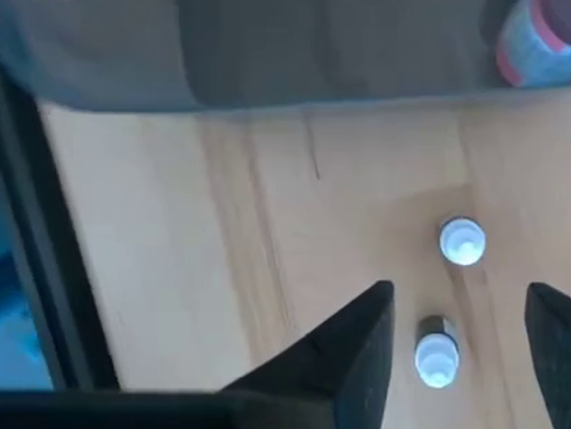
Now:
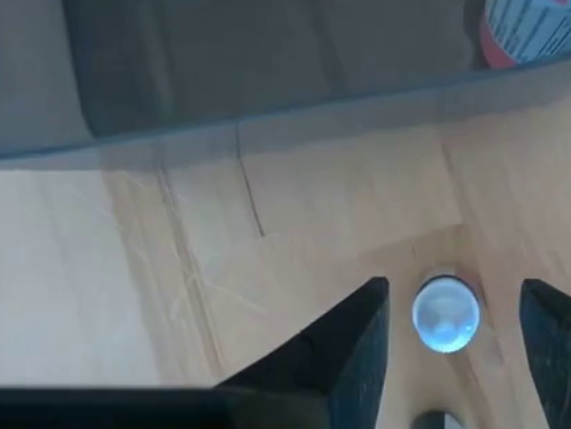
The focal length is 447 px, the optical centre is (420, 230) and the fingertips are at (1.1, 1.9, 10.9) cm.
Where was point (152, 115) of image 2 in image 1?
[235, 94]
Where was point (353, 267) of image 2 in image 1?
[386, 208]
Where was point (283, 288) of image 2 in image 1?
[332, 219]
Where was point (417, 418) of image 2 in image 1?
[422, 320]
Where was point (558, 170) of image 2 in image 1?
[539, 152]
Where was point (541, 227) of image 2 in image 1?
[524, 192]
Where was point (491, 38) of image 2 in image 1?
[504, 52]
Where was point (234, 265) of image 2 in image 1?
[296, 198]
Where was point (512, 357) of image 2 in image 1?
[495, 285]
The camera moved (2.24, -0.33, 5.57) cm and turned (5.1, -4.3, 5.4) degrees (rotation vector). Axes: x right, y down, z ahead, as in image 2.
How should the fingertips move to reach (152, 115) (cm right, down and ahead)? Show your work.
Same point in image 1: (235, 94)
Lens distortion: small
Without the rotation = (235, 94) rotated by (-5.1, 4.3, -5.4) degrees = (267, 155)
Disparity in x = 267 − 152 = 115 px
Pixels from centre = 267 − 420 = -153 px
Depth = (focal length × move right − pixels from centre × move ahead) / disparity = (447 × 2.24 − (-153) × 5.57) / 115 = (1001.28 − (-852.21)) / 115 = 1853.49 / 115 = 16.1 cm
Right of the camera ≈ -9.8 cm
Down from the camera ≈ -4.2 cm
Offset = (right, down, depth) − fingertips = (-9.8, -4.2, 16.1) − (1.1, 1.9, 10.9) = (-10.9, -6.1, 5.2) cm
If I closed now, would that point be between the fingertips? no
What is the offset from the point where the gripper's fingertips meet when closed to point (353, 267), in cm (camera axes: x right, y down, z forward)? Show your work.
Same point in image 1: (386, 208)
Lens distortion: small
Without the rotation = (386, 208) rotated by (-5.1, 4.3, -5.4) degrees = (420, 249)
Disparity in x = 420 − 353 = 67 px
Pixels from centre = 420 − 420 = 0 px
Depth = (focal length × move right − pixels from centre × move ahead) / disparity = (447 × 2.24 − 0 × 5.57) / 67 = (1001.28 − 0) / 67 = 1001.28 / 67 = 14.9 cm
Right of the camera = (x − centre x) × depth / focal length = (353 − 420) × 14.9 / 447 = -2.2 cm
Down from the camera = (y − centre y) × depth / focal length = (267 − 230) × 14.9 / 447 = 1.2 cm
Offset = (right, down, depth) − fingertips = (-2.2, 1.2, 14.9) − (1.1, 1.9, 10.9) = (-3.3, -0.7, 4.0) cm
If I closed now, would that point be between the fingertips? no
